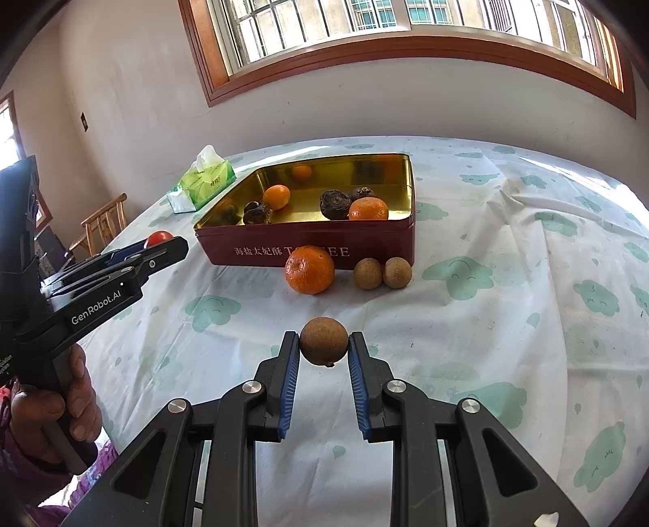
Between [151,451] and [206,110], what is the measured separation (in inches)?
44.50

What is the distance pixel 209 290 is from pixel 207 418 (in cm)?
20.1

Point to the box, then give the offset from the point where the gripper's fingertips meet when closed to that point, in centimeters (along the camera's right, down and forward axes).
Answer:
(263, 242), offset (-5.7, -6.8, 10.0)

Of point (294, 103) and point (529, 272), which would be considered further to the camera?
point (294, 103)

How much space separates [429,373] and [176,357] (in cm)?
20.6

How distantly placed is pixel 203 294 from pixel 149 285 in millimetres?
117

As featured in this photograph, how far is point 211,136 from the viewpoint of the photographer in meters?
0.873

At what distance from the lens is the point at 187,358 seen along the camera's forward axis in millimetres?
185

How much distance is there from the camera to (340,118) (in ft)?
2.131

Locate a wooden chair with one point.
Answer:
[102, 223]

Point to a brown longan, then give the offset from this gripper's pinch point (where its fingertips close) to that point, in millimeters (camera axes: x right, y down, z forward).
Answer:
(323, 341), offset (-1, -7, -19)

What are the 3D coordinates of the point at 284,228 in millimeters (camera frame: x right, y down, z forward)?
(-34, -41, 211)

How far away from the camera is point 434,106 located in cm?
50.8

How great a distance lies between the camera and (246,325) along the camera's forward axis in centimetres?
20.0

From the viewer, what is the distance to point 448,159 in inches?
15.02

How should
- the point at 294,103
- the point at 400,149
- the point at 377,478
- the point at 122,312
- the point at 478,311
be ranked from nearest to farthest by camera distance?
the point at 377,478
the point at 478,311
the point at 122,312
the point at 400,149
the point at 294,103

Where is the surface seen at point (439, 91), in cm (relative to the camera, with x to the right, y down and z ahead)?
(30.6, -48.5, 47.1)

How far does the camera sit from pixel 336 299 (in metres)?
0.201

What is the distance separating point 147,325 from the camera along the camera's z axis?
0.743ft

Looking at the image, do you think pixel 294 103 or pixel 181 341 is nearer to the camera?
pixel 181 341
